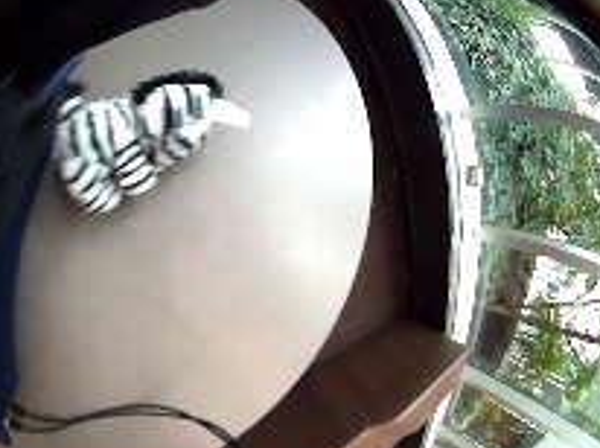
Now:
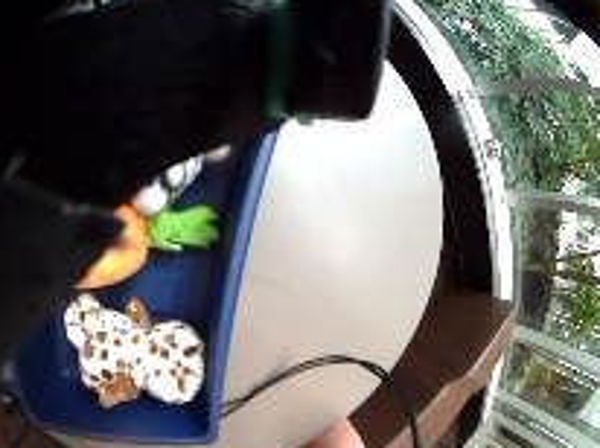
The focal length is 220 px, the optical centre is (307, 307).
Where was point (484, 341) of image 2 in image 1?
[422, 386]
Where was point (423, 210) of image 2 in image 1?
[330, 211]
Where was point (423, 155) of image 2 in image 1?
[346, 136]
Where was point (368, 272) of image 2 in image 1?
[213, 288]
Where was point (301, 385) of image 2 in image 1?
[124, 418]
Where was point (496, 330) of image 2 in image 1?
[439, 374]
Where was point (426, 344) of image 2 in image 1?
[355, 378]
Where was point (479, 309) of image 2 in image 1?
[424, 347]
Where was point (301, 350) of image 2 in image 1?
[115, 377]
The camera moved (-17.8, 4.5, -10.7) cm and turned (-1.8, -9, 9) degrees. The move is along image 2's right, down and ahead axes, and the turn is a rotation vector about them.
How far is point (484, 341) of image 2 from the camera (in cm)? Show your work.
Match in image 1: (422, 386)
Lens distortion: too large to triangulate
Estimated depth ≈ 75.9 cm
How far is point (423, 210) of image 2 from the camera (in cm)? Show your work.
Match in image 1: (330, 211)
Lens distortion: too large to triangulate
Estimated depth ≈ 38.4 cm
